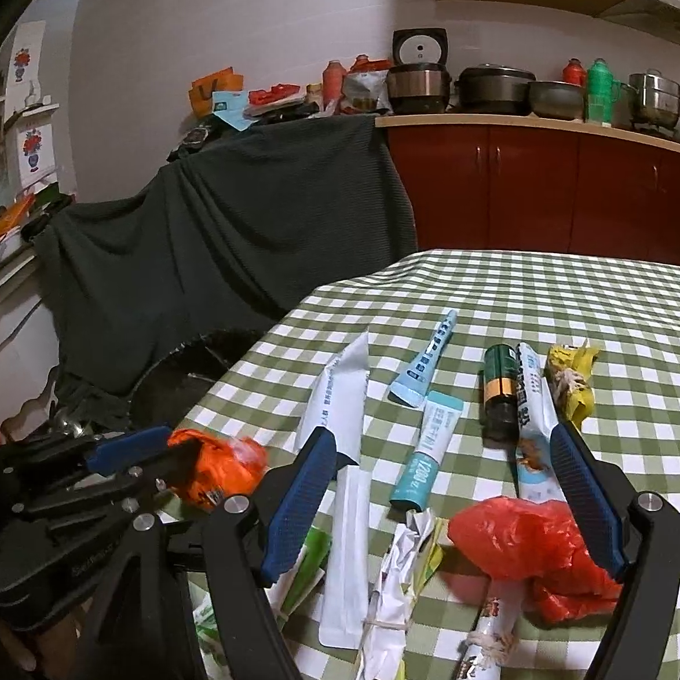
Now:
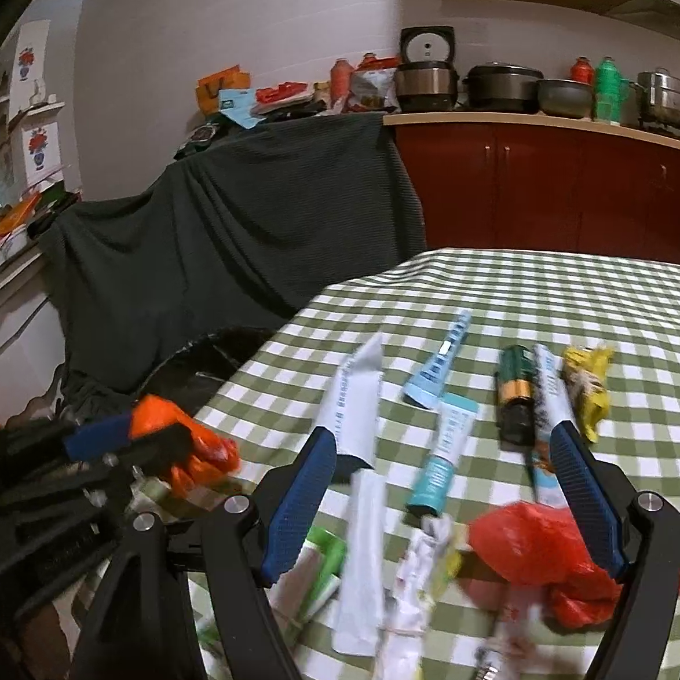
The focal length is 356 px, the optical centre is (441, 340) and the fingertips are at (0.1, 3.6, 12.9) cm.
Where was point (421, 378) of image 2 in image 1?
[407, 377]
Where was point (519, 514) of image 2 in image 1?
[501, 510]
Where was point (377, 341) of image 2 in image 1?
[364, 341]
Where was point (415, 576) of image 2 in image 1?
[398, 570]
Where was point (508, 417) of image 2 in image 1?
[492, 415]
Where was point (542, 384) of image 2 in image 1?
[525, 382]
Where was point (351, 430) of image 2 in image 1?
[338, 427]
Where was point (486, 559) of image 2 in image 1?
[467, 554]
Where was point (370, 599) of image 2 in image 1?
[356, 593]
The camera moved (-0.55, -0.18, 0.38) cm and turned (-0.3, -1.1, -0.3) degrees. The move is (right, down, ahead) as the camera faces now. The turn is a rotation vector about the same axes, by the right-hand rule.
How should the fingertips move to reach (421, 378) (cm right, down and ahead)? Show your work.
In image 1: (407, 377)
Lens distortion: small
Corrected for the turn = (407, 377) rotated by (0.3, 1.1, 0.3) degrees = (414, 375)
Shift in x = 414 - 421 = -7 px, too small to triangulate
Depth ≈ 23.3 cm
Right of the camera = (x - centre x) × depth / focal length = (421 - 441) × 23.3 / 356 = -1.3 cm
Down from the camera = (y - centre y) × depth / focal length = (378 - 340) × 23.3 / 356 = 2.5 cm
Offset = (right, down, depth) - fingertips = (-1.3, 2.5, 23.3) - (0.1, 3.6, 12.9) = (-1.4, -1.1, 10.4) cm
Between the fingers? no
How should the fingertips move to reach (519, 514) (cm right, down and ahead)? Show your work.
In image 1: (501, 510)
Lens distortion: too large to triangulate
Depth ≈ 12.3 cm
Right of the camera ≈ 3.0 cm
Down from the camera ≈ 6.7 cm
Offset = (right, down, depth) - fingertips = (3.0, 6.7, 12.3) - (0.1, 3.6, 12.9) = (2.9, 3.1, -0.6) cm
Between the fingers? no
